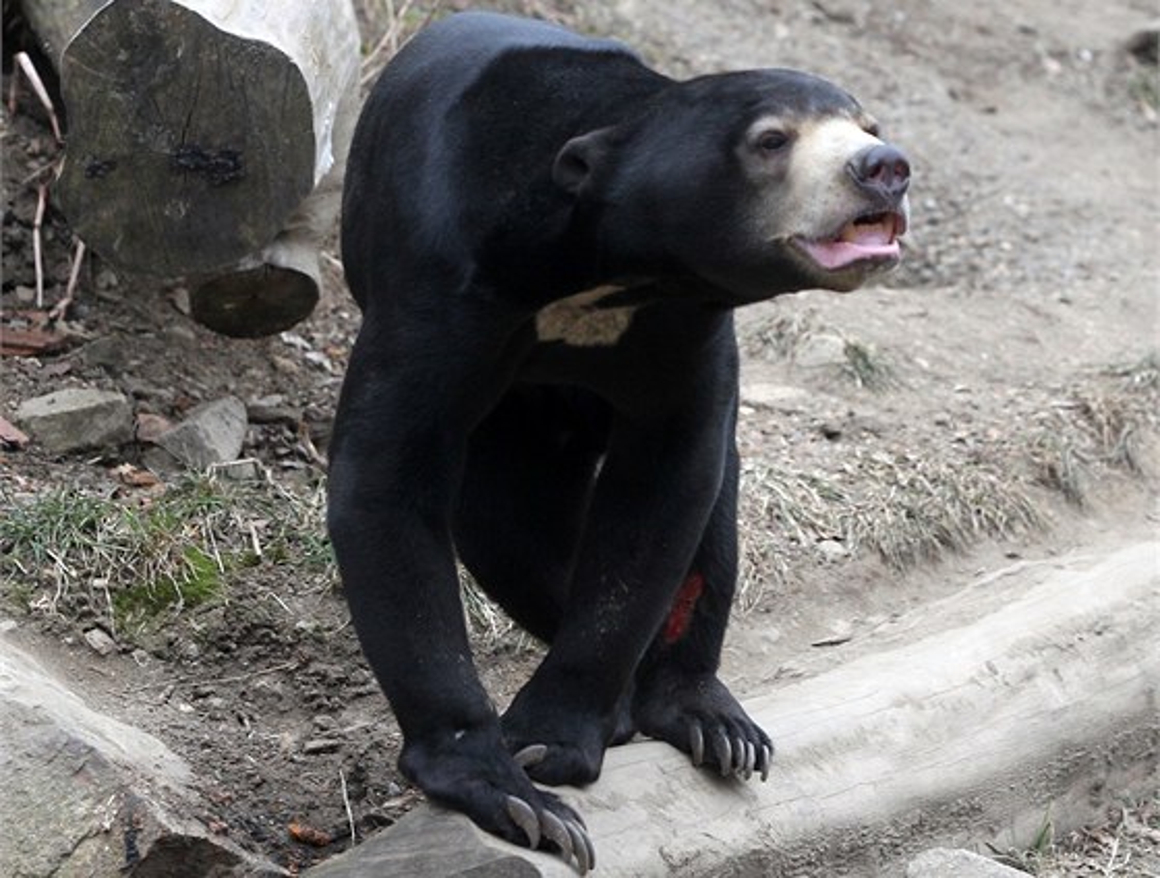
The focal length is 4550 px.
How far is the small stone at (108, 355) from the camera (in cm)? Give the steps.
Opposite edges: (82, 355), (128, 355)
Actual size ≈ 14.1 cm
Size in the image = 128 − 82 = 46 px
Depth = focal length × actual size / size in the image = 4550 × 14.1 / 46 = 1394.7 cm
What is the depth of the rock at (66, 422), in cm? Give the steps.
Opposite edges: (19, 427), (133, 411)
Actual size ≈ 33.6 cm
Size in the image = √((133 − 19)² + (427 − 411)²) = 115 px
Depth = focal length × actual size / size in the image = 4550 × 33.6 / 115 = 1329.4 cm
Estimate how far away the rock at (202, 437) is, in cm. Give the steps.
Opposite edges: (157, 444), (246, 410)
Actual size ≈ 28.2 cm
Size in the image = √((246 − 157)² + (444 − 410)²) = 95 px
Depth = focal length × actual size / size in the image = 4550 × 28.2 / 95 = 1350.6 cm
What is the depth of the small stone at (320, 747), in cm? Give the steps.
Opposite edges: (302, 748), (343, 743)
Actual size ≈ 10.4 cm
Size in the image = √((343 − 302)² + (748 − 743)²) = 41 px
Depth = focal length × actual size / size in the image = 4550 × 10.4 / 41 = 1154.1 cm
